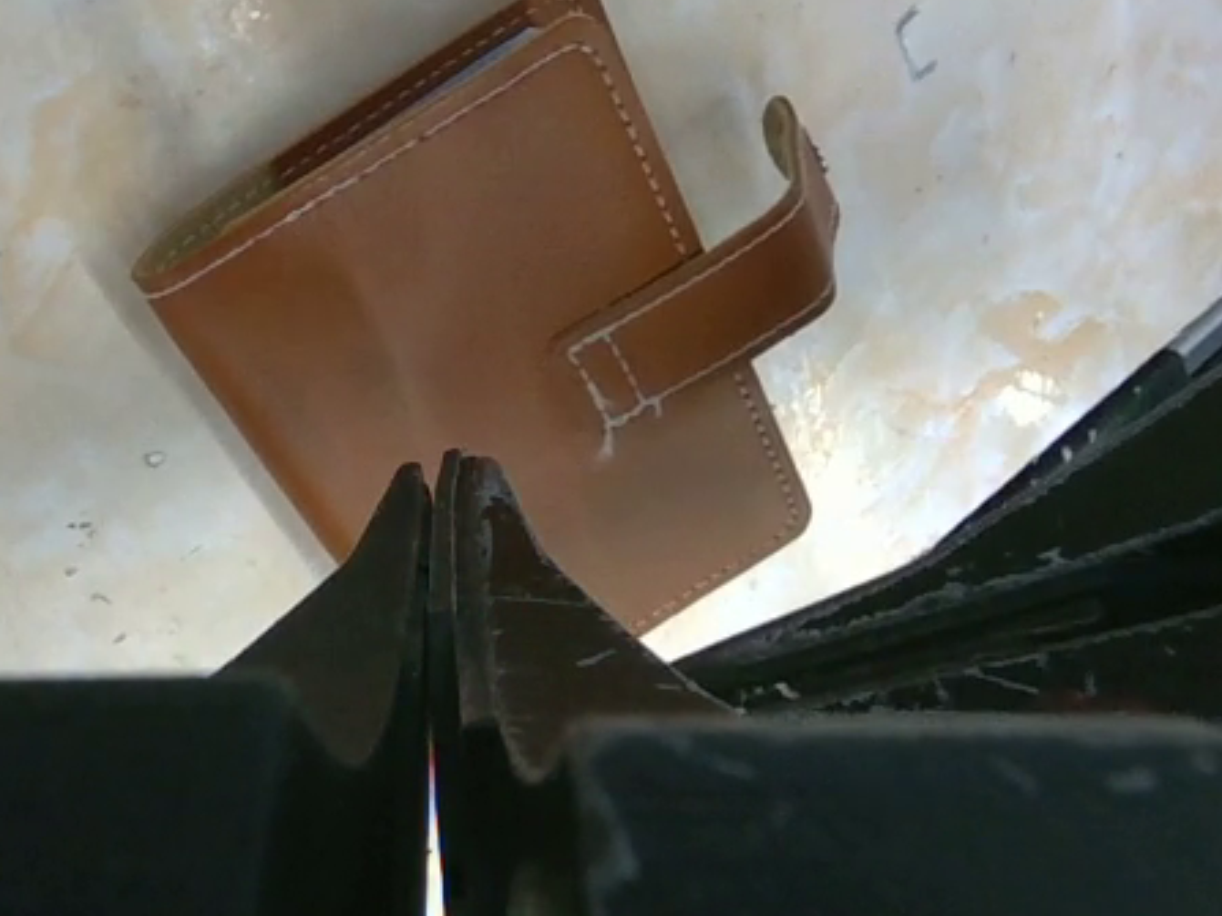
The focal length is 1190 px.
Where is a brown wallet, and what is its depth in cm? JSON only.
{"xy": [446, 285], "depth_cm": 16.7}
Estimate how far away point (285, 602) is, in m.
0.194
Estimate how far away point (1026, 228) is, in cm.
27.0
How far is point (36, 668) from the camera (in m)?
0.174
